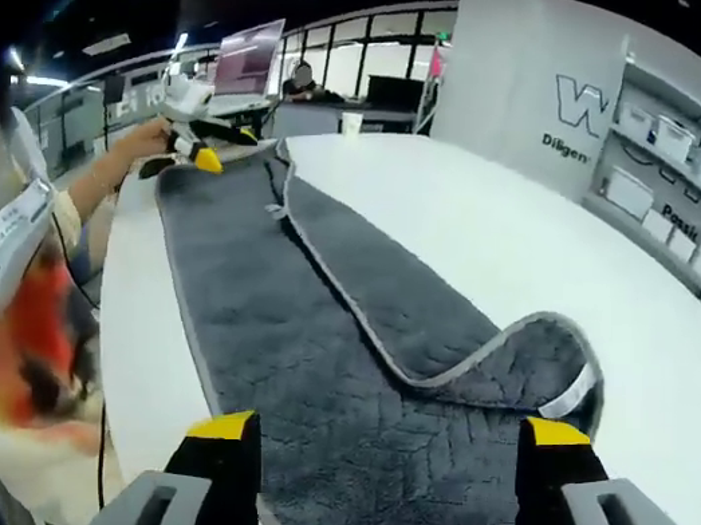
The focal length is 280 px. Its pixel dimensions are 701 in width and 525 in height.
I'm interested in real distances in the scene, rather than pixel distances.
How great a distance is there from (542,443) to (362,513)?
10.0 centimetres

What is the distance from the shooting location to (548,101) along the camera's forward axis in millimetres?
1800

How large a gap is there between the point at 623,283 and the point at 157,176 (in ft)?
3.246

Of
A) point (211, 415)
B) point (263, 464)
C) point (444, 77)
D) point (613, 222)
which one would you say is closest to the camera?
point (263, 464)

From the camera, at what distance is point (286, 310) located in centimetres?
22.5

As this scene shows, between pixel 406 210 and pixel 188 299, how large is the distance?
1.072 ft

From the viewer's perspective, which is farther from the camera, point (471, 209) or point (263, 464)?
point (471, 209)

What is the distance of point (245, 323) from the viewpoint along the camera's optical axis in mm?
208

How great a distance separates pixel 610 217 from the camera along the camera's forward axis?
1.535 metres

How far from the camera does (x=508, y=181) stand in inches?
29.44

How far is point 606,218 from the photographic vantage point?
156.8 cm

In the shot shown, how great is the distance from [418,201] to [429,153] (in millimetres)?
491

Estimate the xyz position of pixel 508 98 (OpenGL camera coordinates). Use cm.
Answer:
(141.5, 160.3, -205.3)

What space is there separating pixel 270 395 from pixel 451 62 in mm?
3157

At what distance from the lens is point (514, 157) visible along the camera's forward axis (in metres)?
2.256

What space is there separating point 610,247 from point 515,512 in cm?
70.6

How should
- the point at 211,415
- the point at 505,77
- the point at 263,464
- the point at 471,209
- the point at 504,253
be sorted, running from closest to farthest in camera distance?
the point at 263,464 < the point at 211,415 < the point at 504,253 < the point at 471,209 < the point at 505,77

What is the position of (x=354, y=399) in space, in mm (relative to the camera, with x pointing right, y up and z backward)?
(1, -86, -164)

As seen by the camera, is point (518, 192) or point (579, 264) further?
point (518, 192)

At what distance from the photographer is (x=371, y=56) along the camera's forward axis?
3.647 m

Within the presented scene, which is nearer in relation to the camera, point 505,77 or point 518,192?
point 518,192

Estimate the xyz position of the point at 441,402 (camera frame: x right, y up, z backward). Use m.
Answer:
(0.059, -0.092, -0.164)

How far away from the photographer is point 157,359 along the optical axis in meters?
0.174
